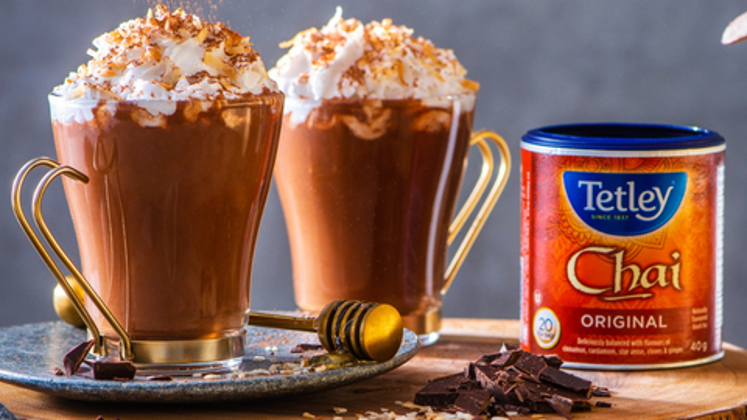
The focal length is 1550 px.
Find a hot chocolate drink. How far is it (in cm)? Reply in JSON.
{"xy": [168, 184], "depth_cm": 59.6}
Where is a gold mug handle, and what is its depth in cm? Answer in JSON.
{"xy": [61, 252], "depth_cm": 59.0}
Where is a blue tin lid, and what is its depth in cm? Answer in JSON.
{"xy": [623, 137], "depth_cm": 69.2}
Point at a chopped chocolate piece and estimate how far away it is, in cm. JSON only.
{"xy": [567, 381], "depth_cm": 59.7}
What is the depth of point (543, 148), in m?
0.64
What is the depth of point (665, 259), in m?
0.64
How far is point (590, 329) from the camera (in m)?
0.64
